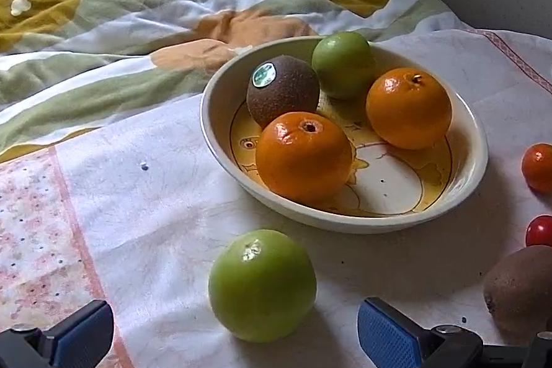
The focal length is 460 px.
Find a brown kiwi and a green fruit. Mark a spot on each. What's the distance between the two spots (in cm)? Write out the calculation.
Brown kiwi: at (285, 83), depth ≈ 30.0 cm
Green fruit: at (261, 282), depth ≈ 20.6 cm
Difference in the image plane ≈ 11.7 cm
Depth difference = 30.0 − 20.6 = 9.4 cm
Total distance = √(difference in the image plane² + depth difference²) = √(11.7² + 9.4²) = 15.0 cm
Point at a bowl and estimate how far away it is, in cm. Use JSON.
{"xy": [396, 189], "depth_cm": 29.0}
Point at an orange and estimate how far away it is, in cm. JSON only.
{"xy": [409, 108], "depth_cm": 28.2}
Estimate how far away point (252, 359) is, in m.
0.22
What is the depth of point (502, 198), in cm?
29.1
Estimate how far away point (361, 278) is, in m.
0.25
